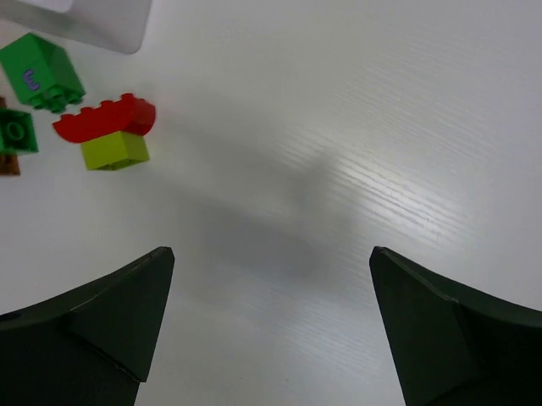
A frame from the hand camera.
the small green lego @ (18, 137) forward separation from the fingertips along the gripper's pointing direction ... 12.7cm
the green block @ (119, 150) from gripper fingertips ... 14.0cm
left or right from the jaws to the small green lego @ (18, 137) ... Left
